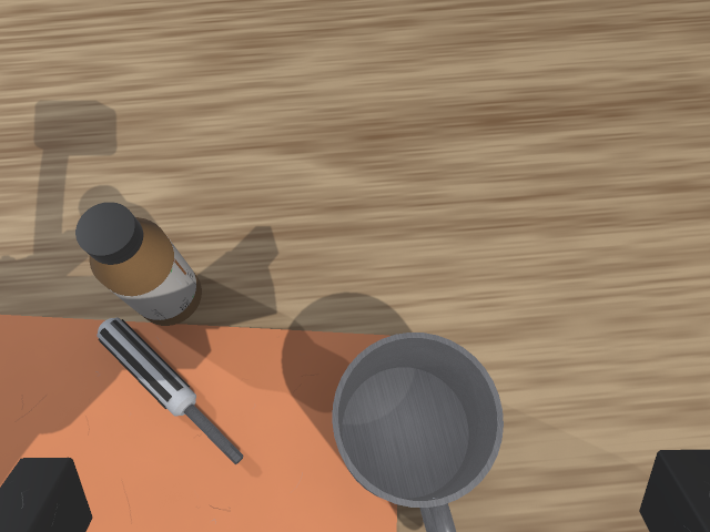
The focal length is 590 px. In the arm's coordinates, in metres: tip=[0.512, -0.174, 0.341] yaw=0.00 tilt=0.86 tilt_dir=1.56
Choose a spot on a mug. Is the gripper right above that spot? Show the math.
Mug: pixel (418, 422)
Going straight down, the gripper lands at: (359, 487)
Error right in the picture ≈ 0.038 m
Error up in the picture ≈ 0.037 m
Picture right, in the arm's axes = (cos(yaw), sin(yaw)) = (cos(0.00), sin(0.00)) = (1.000, 0.000)
Picture up, in the arm's axes = (-sin(yaw), cos(yaw)) = (0.000, 1.000)
Move = error right * picture right + error up * picture up = 0.038 * (1.000, 0.000) + 0.037 * (0.000, 1.000) = (0.038, 0.037) m
New position = tip + move = (0.512, -0.174) + (0.038, 0.037) = (0.550, -0.137) m
Length of the move = sqrt(0.038^2 + 0.037^2) = 0.053 m
Lined up (within 0.02 m)? 0.053 >= 0.02, so no
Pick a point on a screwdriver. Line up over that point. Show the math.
Screwdriver: pixel (159, 379)
Going straight down, the gripper lands at: (359, 487)
Error right in the picture ≈ -0.122 m
Error up in the picture ≈ 0.064 m
Picture right, in the arm's axes = (cos(yaw), sin(yaw)) = (cos(0.00), sin(0.00)) = (1.000, 0.000)
Picture up, in the arm's axes = (-sin(yaw), cos(yaw)) = (0.000, 1.000)
Move = error right * picture right + error up * picture up = -0.122 * (1.000, 0.000) + 0.064 * (0.000, 1.000) = (-0.122, 0.064) m
New position = tip + move = (0.512, -0.174) + (-0.122, 0.064) = (0.390, -0.110) m
Length of the move = sqrt((-0.122)^2 + 0.064^2) = 0.138 m
Lined up to begin with (within 0.02 m)? 0.138 >= 0.02, so no
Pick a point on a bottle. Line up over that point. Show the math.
Bottle: pixel (139, 264)
Going straight down, the gripper lands at: (359, 487)
Error right in the picture ≈ -0.116 m
Error up in the picture ≈ 0.113 m
Picture right, in the arm's axes = (cos(yaw), sin(yaw)) = (cos(0.00), sin(0.00)) = (1.000, 0.000)
Picture up, in the arm's axes = (-sin(yaw), cos(yaw)) = (0.000, 1.000)
Move = error right * picture right + error up * picture up = -0.116 * (1.000, 0.000) + 0.113 * (0.000, 1.000) = (-0.116, 0.113) m
New position = tip + move = (0.512, -0.174) + (-0.116, 0.113) = (0.396, -0.061) m
Length of the move = sqrt((-0.116)^2 + 0.113^2) = 0.162 m
Lined up to begin with (within 0.02 m)? 0.162 >= 0.02, so no
